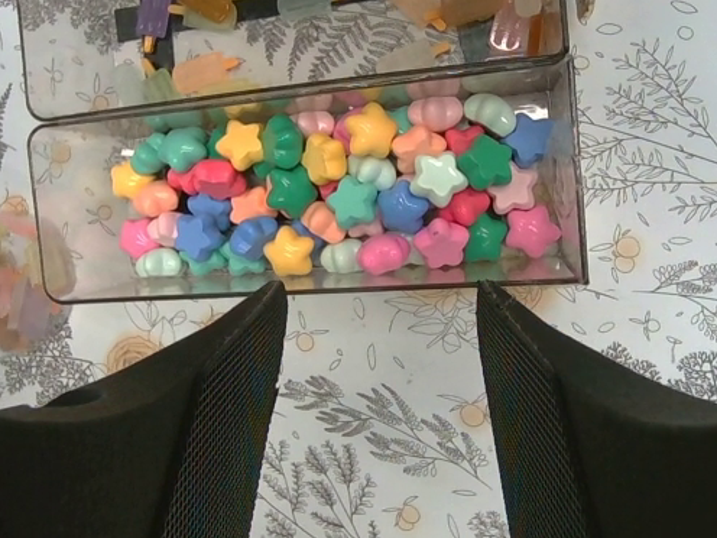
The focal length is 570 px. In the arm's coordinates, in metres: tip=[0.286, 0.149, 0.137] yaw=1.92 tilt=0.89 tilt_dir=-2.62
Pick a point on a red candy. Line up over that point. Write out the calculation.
Red candy: pixel (460, 141)
Going straight down, the gripper lands at: (429, 264)
Offset right in the picture ~ 0.013 m
Offset up in the picture ~ 0.053 m
Picture right, in the arm's axes = (cos(yaw), sin(yaw)) = (cos(1.92), sin(1.92)) = (-0.342, 0.940)
Picture up, in the arm's axes = (-sin(yaw), cos(yaw)) = (-0.940, -0.342)
Move = offset right * picture right + offset up * picture up = 0.013 * (-0.342, 0.940) + 0.053 * (-0.940, -0.342) = (-0.054, -0.006) m
New position = tip + move = (0.286, 0.149) + (-0.054, -0.006) = (0.232, 0.143) m
Length of the move = sqrt((-0.054)**2 + (-0.006)**2) = 0.054 m
Lined up already (within 0.02 m)? 0.054 >= 0.02, so no
